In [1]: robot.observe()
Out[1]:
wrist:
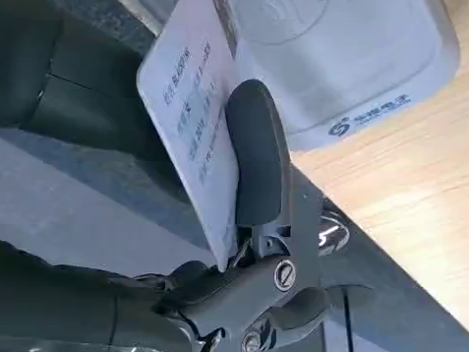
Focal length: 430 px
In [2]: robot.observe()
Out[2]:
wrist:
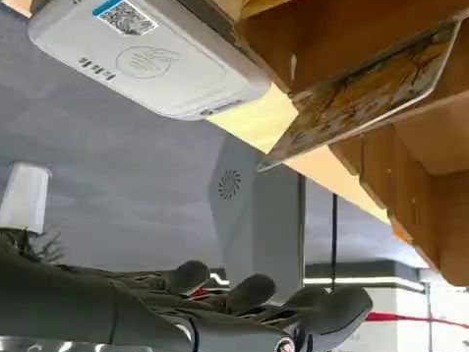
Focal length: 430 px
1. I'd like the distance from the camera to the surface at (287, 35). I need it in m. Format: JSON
{"answer_m": 0.166}
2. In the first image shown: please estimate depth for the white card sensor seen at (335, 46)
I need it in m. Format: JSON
{"answer_m": 0.155}
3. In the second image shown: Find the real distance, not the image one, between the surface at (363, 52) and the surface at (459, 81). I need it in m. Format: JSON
{"answer_m": 0.033}
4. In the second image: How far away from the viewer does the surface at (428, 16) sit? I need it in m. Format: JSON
{"answer_m": 0.125}
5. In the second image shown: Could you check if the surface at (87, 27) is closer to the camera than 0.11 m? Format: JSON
{"answer": false}
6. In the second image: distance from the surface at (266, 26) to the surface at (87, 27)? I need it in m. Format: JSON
{"answer_m": 0.102}
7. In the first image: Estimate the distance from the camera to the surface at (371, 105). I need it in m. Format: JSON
{"answer_m": 0.178}
